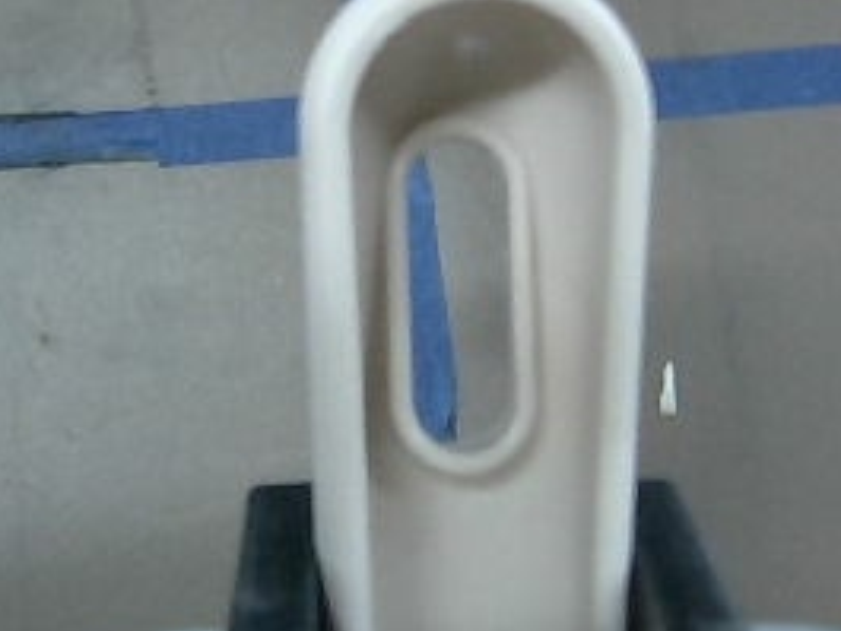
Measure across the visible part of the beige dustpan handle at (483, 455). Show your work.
Real span ≈ 3.2 cm
Edge pixels: (315, 455), (633, 455)
Apparent span = 633 − 315 = 318 px
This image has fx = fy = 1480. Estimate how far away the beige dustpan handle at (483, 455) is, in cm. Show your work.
Distance from the camera = focal length × real span ÷ apparent span = 1480 × 3.2 ÷ 318 = 14.9 cm
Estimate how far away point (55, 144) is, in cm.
23.8
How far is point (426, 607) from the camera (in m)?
0.16
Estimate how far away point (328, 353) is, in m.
0.14
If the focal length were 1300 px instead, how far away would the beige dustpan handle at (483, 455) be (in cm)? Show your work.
Distance from the camera = focal length × real span ÷ apparent span = 1300 × 3.2 ÷ 318 = 13.1 cm
